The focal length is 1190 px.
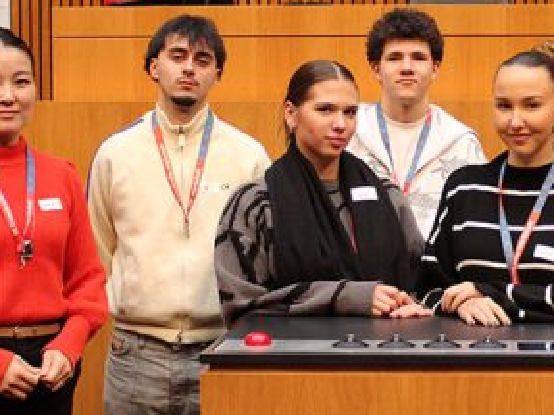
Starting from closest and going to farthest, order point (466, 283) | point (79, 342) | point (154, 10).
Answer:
1. point (466, 283)
2. point (79, 342)
3. point (154, 10)

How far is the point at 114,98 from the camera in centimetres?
394

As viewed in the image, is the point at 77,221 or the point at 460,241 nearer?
the point at 460,241

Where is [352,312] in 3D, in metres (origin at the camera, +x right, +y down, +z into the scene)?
(0.14, 0.20, 2.27)

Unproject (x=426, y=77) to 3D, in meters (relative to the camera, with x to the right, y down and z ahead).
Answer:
(0.37, -0.32, 2.93)

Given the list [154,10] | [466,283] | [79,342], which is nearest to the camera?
[466,283]

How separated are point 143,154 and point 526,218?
104 cm

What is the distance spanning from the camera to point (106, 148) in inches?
116

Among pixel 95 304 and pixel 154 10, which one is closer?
pixel 95 304

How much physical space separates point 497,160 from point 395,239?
0.90ft

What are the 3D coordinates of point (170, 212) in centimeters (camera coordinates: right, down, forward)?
(-25, 1, 286)

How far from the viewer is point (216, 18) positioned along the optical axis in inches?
152

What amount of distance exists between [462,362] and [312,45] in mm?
2112

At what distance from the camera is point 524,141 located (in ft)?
7.33

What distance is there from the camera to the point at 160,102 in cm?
294

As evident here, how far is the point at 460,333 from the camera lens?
2020 millimetres

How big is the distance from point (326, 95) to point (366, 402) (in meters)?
0.71

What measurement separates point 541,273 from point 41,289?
41.7 inches

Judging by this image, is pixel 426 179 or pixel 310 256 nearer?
pixel 310 256

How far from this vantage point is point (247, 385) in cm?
194

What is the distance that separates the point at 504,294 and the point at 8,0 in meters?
4.53

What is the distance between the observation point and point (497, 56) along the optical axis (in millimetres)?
3750

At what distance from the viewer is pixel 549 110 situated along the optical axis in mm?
2226
